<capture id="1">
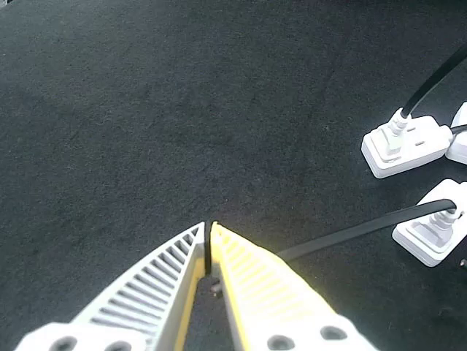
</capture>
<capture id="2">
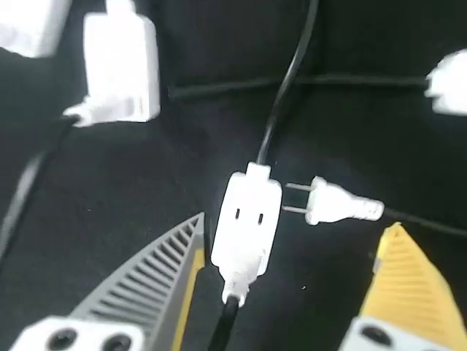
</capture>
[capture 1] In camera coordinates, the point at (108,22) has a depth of 34.9 centimeters.
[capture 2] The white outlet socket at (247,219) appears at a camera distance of 16.3 centimeters.
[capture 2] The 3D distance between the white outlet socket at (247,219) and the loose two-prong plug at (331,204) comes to 4.6 centimeters.
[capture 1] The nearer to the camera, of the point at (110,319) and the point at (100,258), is the point at (110,319).
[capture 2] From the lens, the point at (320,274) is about 19.0 centimeters away.
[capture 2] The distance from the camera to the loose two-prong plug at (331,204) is 17.3 centimeters.
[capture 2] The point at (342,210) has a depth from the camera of 17.3 centimeters.
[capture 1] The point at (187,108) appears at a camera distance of 27.9 centimeters.
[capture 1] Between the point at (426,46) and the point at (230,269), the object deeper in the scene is the point at (426,46).
